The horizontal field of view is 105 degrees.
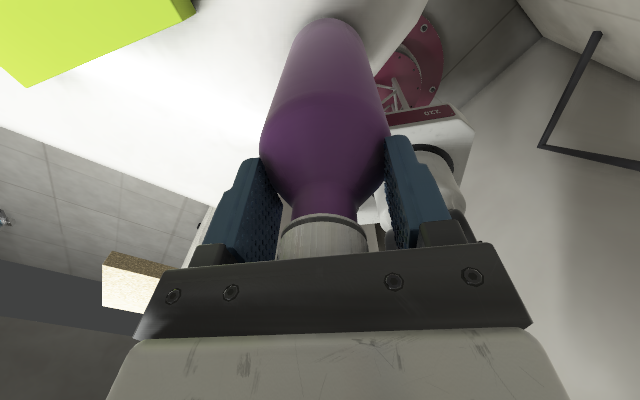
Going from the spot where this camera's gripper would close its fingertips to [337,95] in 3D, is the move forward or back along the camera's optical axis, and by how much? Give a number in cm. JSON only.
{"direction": "back", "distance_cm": 2.3}

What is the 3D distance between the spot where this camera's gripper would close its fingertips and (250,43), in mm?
175

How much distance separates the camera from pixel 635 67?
641 millimetres

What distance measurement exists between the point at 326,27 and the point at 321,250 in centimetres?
18.1

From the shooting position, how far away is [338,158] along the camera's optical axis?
0.335ft

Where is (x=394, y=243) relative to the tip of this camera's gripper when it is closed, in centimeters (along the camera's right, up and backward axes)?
(13.6, -9.5, -33.2)

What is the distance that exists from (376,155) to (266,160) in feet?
0.172

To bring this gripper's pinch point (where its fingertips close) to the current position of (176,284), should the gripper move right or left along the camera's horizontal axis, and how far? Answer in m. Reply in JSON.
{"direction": "left", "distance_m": 0.046}

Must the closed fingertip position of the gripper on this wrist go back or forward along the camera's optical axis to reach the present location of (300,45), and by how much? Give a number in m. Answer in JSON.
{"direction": "forward", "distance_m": 0.041}

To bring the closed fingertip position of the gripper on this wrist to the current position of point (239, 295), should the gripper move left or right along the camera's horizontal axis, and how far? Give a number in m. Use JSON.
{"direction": "left", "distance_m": 0.025}

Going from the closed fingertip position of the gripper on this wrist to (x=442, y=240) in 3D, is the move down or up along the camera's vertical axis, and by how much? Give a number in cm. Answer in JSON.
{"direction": "down", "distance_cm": 2.4}

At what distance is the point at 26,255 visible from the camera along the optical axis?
2414 mm

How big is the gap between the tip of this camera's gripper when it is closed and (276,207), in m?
0.033

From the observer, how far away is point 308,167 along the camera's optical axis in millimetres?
103

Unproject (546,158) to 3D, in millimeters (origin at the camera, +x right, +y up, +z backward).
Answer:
(737, 135, -801)

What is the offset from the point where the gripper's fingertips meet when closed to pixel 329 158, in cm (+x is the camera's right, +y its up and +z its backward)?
(0.0, 0.4, 2.9)

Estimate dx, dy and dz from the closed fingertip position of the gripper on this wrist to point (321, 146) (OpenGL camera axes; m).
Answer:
(-0.003, 0.009, 0.028)

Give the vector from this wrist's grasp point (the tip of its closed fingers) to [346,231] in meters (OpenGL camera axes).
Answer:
(0.005, -0.023, 0.048)

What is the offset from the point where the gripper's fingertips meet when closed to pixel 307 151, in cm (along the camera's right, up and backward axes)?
(-0.9, 0.7, 2.7)
